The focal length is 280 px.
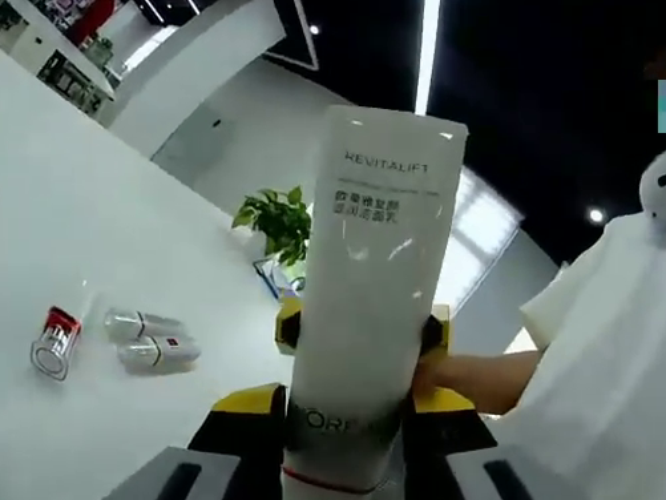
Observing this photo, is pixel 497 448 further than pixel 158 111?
No

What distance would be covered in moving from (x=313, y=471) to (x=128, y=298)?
0.37m

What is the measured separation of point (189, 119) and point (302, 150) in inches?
67.91

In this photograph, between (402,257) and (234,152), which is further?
(234,152)

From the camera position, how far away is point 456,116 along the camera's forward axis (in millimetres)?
2446

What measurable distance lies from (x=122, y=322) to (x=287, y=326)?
28.0cm

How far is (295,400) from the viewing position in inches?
3.45

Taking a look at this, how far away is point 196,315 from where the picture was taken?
0.45 meters

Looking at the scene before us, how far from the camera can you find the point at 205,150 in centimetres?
301.4

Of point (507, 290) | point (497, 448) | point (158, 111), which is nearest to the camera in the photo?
point (497, 448)

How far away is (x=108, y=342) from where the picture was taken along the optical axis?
0.731ft

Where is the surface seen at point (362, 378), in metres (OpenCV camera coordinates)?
(0.009, 0.040, 0.081)

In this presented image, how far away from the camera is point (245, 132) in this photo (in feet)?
9.95

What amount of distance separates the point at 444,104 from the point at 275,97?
79.60 inches

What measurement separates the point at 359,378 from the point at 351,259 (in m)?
0.04

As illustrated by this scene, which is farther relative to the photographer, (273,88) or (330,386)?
(273,88)

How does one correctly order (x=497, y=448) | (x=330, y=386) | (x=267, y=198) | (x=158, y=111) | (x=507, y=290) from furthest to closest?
(x=507, y=290) → (x=158, y=111) → (x=267, y=198) → (x=330, y=386) → (x=497, y=448)

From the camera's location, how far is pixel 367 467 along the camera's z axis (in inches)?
3.23

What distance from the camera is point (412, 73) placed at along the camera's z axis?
7.866 feet

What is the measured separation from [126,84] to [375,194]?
3291 mm

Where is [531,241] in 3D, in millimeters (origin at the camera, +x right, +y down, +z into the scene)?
(2317, -115, 2705)

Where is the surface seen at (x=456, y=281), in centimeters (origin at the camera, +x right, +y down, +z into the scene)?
(124.0, 31.1, 262.3)

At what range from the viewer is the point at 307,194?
2855 millimetres
